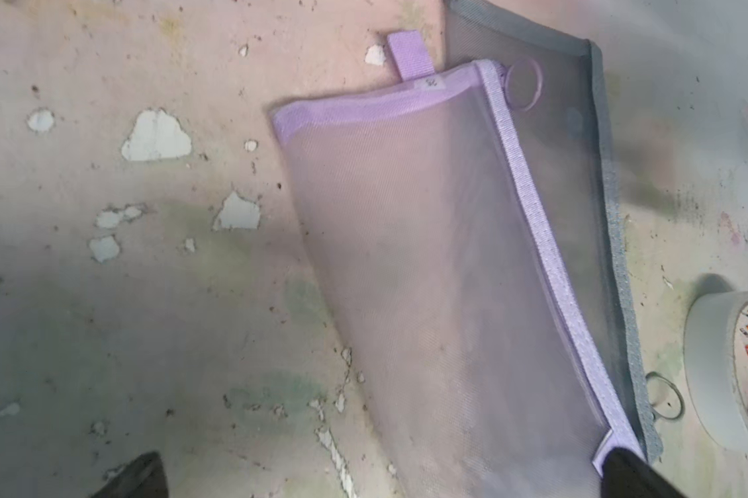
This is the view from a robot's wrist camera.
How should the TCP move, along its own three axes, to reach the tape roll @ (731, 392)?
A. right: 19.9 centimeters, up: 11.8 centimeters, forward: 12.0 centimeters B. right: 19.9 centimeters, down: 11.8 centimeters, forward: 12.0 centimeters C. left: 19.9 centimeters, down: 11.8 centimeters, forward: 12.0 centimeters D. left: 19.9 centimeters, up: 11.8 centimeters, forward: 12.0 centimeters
B. right: 19.9 centimeters, down: 11.8 centimeters, forward: 12.0 centimeters
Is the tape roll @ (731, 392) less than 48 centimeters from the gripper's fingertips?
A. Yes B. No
A. Yes
